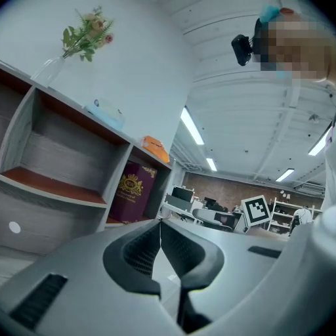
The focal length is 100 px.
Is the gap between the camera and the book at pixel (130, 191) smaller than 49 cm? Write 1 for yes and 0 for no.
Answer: 1
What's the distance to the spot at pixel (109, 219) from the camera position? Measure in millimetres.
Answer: 294 mm
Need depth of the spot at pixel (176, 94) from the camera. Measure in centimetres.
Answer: 65.8 cm
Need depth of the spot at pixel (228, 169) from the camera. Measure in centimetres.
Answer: 437.4 cm
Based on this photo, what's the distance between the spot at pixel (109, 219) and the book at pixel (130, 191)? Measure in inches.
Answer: 5.2 in
